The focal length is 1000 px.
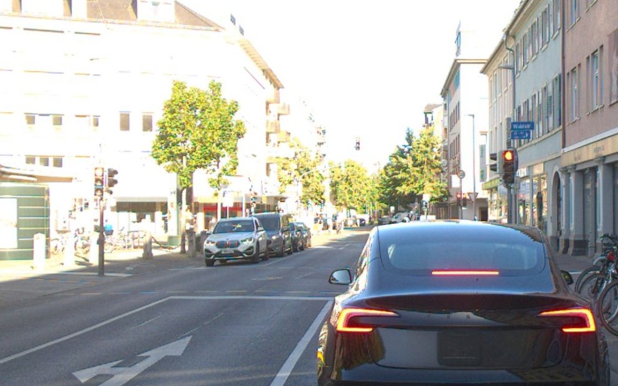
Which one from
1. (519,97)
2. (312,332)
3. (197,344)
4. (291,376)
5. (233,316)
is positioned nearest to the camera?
(291,376)

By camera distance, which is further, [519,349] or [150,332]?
[150,332]

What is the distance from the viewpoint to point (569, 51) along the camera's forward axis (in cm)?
3791

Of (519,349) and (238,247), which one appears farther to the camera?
(238,247)

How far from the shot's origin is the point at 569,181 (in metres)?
38.2

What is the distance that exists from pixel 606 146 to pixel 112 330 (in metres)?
20.8

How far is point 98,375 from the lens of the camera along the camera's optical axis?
10046 mm

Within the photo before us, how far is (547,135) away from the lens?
43.1 metres

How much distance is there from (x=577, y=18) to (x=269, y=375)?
29322mm

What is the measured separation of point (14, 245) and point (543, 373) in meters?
34.2

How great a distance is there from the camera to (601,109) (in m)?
32.0

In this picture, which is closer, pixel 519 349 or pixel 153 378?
pixel 519 349

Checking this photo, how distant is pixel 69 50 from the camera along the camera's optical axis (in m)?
82.6

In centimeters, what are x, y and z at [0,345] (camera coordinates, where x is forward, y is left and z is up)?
(1310, 383, -183)

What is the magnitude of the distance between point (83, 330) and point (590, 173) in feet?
78.1

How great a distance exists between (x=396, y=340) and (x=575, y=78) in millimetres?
33427

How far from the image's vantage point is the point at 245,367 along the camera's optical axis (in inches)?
405

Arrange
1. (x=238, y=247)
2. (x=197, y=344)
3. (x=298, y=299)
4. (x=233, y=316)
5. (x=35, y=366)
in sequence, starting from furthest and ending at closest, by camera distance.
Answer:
(x=238, y=247)
(x=298, y=299)
(x=233, y=316)
(x=197, y=344)
(x=35, y=366)

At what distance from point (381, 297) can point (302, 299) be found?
41.0ft

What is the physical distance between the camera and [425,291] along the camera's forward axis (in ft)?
18.8

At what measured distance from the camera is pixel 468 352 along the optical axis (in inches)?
223

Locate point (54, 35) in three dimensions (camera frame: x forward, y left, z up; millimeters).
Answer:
(82554, 19894, 11880)

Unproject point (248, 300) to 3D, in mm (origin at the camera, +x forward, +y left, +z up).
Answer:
(18242, 1063, -1846)
